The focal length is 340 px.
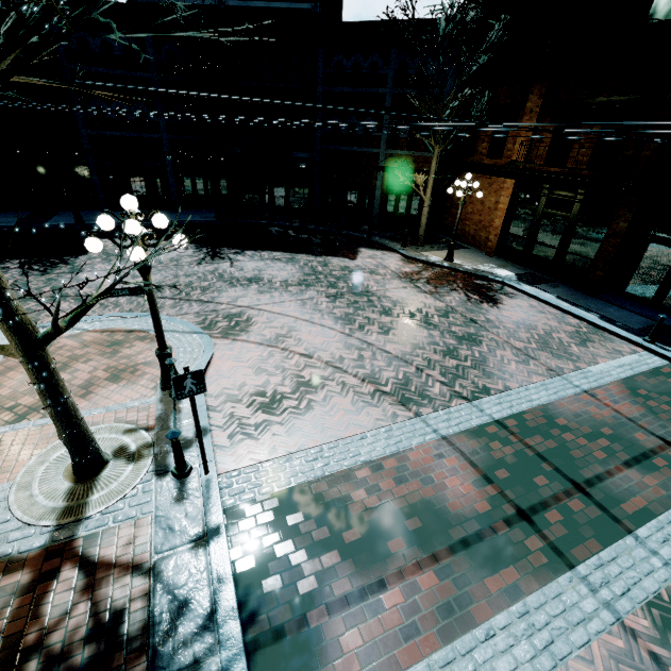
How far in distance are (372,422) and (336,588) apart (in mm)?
2948

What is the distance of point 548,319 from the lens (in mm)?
11283

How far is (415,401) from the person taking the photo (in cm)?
731

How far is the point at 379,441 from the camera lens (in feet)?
20.6

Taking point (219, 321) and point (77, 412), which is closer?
point (77, 412)

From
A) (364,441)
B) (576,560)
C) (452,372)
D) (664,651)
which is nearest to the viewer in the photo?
(664,651)

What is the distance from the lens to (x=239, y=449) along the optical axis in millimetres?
5923

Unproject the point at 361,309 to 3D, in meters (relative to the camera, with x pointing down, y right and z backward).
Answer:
(-0.83, 0.83, -11.11)

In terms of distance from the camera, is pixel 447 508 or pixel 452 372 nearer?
pixel 447 508

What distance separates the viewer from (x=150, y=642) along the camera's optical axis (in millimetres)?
3538

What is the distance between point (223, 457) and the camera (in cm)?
575

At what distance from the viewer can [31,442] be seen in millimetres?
5654

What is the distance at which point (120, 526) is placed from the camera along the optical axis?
15.0 ft

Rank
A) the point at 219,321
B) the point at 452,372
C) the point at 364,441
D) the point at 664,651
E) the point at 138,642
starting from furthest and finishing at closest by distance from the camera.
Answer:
the point at 219,321
the point at 452,372
the point at 364,441
the point at 664,651
the point at 138,642

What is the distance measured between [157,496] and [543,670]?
5.14 meters

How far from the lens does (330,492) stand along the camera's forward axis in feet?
17.4

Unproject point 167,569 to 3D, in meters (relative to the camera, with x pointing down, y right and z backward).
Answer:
(2.85, -2.05, -4.14)

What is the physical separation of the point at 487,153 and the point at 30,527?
20.1m

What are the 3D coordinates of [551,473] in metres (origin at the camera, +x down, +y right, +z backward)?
(2.39, 3.73, -5.89)

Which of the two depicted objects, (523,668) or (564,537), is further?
(564,537)

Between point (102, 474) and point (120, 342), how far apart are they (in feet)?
14.2

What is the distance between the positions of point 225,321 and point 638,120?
14582 mm

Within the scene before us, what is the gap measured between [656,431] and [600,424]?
1103 millimetres
